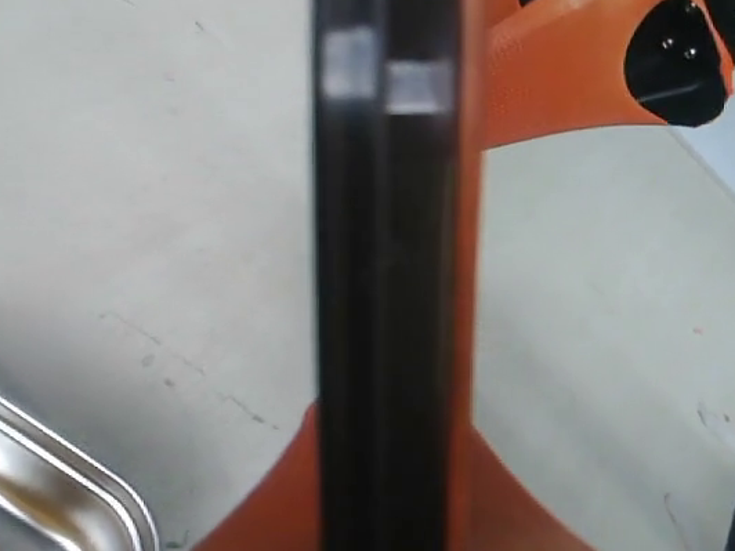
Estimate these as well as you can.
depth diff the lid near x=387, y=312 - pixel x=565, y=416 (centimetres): -41.0
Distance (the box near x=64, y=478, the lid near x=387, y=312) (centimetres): 24.4
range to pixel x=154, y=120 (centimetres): 40.9
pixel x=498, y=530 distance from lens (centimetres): 7.6
